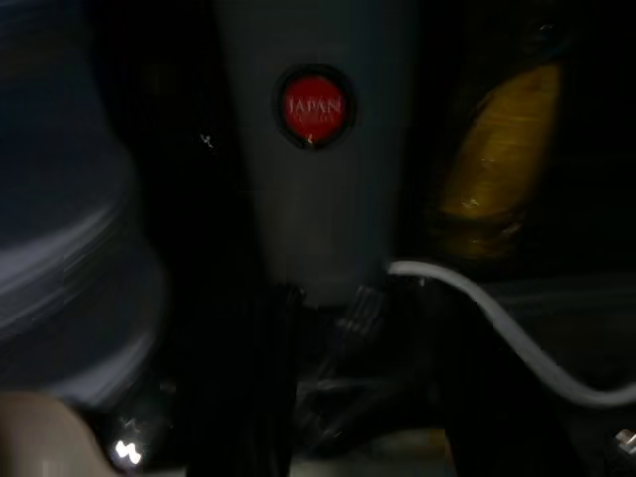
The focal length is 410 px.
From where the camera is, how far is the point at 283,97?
0.715ft

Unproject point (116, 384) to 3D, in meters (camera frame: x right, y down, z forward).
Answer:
(-0.124, 0.088, 0.241)

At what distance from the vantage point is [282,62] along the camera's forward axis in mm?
209

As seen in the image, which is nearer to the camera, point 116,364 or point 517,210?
point 116,364

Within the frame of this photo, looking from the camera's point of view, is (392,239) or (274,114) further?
(392,239)

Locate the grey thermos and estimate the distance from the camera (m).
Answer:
(318,149), 0.234 m

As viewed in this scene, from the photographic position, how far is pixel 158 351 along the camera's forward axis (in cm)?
27.4

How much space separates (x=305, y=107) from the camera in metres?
0.218

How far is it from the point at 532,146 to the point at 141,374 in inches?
13.15

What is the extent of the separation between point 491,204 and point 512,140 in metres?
0.058

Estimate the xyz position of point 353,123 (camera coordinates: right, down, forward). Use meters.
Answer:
(0.017, -0.064, 0.224)

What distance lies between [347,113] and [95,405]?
21.8cm

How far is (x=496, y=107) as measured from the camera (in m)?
0.305

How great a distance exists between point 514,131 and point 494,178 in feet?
0.136

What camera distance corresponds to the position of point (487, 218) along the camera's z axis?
0.359 m

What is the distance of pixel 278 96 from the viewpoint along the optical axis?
0.219m

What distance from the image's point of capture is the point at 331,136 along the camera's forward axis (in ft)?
0.748
